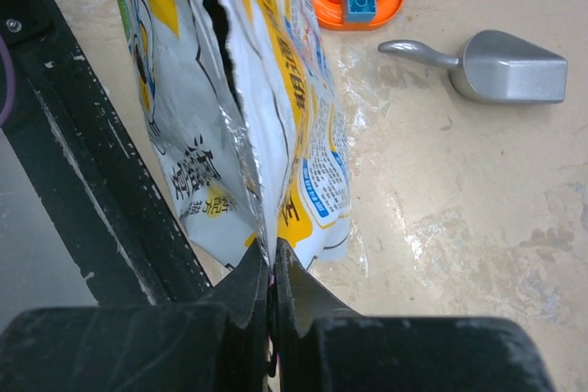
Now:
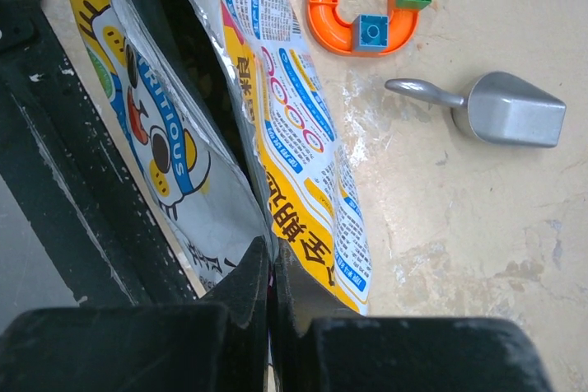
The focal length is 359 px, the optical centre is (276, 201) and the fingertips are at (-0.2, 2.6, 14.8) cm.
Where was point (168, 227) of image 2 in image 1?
[173, 201]
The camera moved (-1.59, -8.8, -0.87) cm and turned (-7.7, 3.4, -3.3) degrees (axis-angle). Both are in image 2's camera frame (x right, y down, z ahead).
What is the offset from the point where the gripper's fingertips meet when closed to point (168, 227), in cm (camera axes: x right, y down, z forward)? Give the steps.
In image 1: (173, 201)
Lens distortion: small
With the camera's turn undone = (173, 201) rotated by (7.7, -3.4, 3.3) degrees = (150, 145)
Parallax in y = 145 - 227 = -82 px
Pixels from centre = 145 - 201 = -56 px
Depth = (focal length * move down - pixels from centre * move ahead) / parallax = (359 * (-8.8) - (-56) * (-0.87)) / (-82) = (-3159.2 - 48.72) / (-82) = -3207.92 / (-82) = 39.1 cm
Right of the camera = (x - centre x) * depth / focal length = (168 - 276) * 39.1 / 359 = -11.8 cm
Down from the camera = (y - centre y) * depth / focal length = (227 - 201) * 39.1 / 359 = 2.8 cm
Offset = (right, down, depth) - fingertips = (-11.8, 2.8, 39.1) - (-0.2, 2.6, 14.8) = (-11.6, 0.2, 24.3) cm
Between the fingers? no
